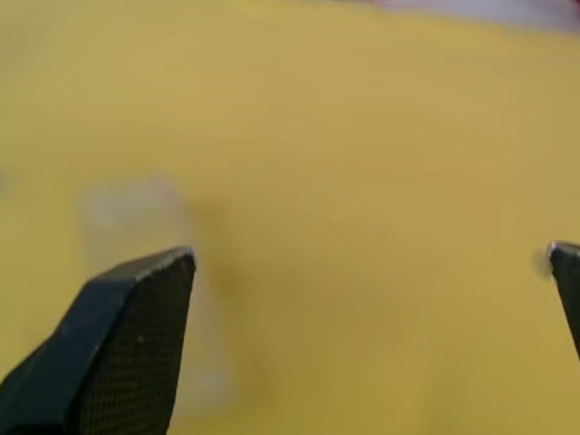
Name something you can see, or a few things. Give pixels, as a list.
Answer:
- cover [152,250]

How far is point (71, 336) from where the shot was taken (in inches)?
2.59

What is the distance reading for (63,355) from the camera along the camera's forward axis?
6.3 cm

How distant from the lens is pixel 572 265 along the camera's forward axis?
89 millimetres

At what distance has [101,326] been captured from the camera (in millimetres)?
67

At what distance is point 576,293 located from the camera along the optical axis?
0.087m

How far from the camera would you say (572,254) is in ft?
0.291

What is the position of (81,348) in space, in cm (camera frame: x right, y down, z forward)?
(-2.5, 1.6, 6.4)

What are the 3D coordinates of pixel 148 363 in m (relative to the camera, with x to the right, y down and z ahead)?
(-0.020, 0.021, 0.076)

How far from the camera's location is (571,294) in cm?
9.0

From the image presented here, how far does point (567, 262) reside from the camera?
0.299 ft
